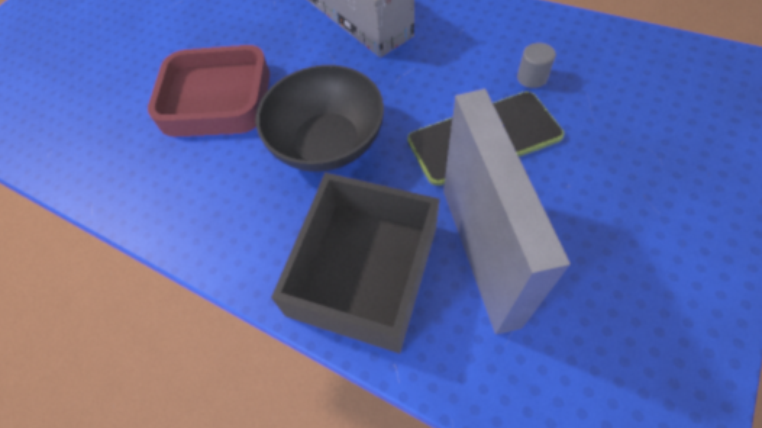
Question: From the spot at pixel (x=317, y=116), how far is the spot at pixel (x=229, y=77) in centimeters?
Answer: 13 centimeters

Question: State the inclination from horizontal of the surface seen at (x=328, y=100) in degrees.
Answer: 42 deg

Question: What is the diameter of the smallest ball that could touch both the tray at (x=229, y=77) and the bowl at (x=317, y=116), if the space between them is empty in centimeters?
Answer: 2 centimeters

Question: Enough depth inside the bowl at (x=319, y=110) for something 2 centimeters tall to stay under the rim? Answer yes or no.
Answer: yes

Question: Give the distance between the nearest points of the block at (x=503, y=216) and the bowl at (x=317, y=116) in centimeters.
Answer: 7 centimeters

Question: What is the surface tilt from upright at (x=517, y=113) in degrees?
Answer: 90 deg

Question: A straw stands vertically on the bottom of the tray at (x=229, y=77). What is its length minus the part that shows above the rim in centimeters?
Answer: 2 centimeters

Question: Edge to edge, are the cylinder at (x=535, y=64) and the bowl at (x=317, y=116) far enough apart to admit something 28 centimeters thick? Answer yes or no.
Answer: no

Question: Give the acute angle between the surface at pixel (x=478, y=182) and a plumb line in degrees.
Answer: 0 deg

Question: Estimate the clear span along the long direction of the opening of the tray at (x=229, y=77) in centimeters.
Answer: 11 centimeters

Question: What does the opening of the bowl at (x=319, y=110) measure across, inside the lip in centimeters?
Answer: 12 centimeters

